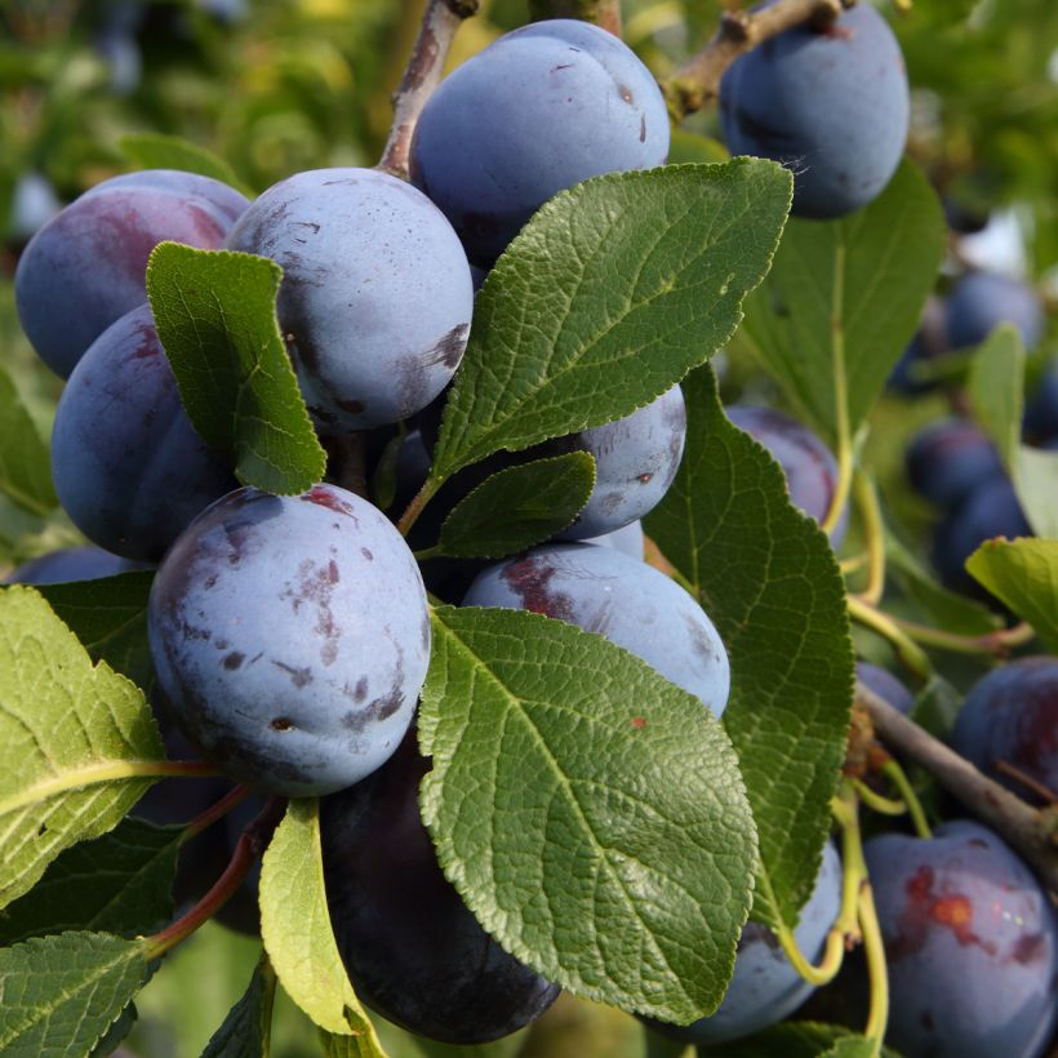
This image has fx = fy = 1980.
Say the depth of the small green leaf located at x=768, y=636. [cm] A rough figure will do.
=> 31 centimetres
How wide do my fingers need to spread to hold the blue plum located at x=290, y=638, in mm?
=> 37 millimetres
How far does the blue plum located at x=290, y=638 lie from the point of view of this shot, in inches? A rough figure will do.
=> 9 inches
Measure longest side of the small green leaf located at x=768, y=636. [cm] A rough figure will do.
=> 9 centimetres
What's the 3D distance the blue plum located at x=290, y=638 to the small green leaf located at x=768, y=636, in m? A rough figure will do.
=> 0.10 metres
